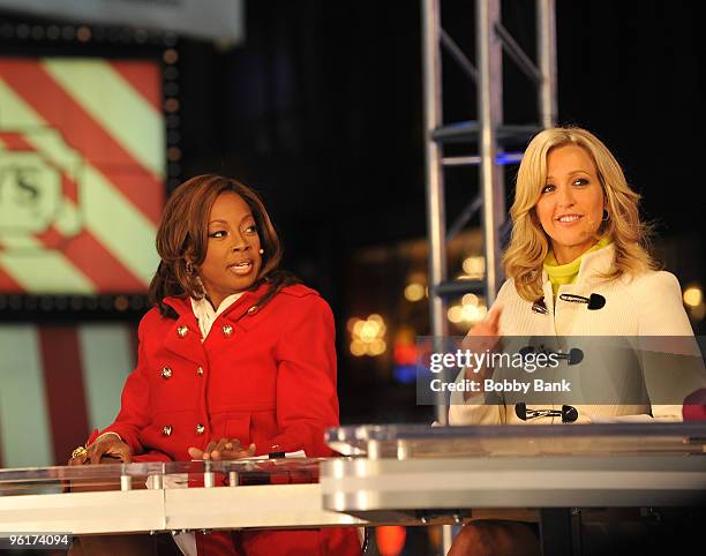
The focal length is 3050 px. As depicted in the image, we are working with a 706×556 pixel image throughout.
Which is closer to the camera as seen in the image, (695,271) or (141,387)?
(141,387)

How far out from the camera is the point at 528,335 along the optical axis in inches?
203

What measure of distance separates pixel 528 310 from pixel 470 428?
116 cm

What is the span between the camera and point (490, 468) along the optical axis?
13.7ft

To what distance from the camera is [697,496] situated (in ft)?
13.6

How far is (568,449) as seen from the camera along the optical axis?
4246 mm

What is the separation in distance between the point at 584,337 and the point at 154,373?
1.47 metres

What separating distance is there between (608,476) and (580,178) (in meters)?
1.42

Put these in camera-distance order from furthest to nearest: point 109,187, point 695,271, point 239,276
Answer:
point 695,271
point 109,187
point 239,276

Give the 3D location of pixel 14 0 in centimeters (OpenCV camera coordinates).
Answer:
(-127, -104, 1148)

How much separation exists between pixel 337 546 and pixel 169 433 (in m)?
0.58

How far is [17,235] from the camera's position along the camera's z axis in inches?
538

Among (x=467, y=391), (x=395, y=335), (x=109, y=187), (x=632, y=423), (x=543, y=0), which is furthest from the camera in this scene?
(x=395, y=335)

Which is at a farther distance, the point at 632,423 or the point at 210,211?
the point at 210,211

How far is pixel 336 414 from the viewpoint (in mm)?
6051

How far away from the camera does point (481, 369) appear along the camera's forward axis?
4.97 m

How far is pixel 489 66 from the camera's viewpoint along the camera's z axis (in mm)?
10086

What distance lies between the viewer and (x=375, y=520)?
4.73 meters

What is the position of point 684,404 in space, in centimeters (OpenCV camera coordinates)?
(54, 21, 498)

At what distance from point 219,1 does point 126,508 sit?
7622mm

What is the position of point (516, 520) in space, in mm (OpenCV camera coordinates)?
(269, 400, 5027)

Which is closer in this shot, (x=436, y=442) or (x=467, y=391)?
(x=436, y=442)

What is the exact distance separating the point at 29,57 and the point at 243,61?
16.2m
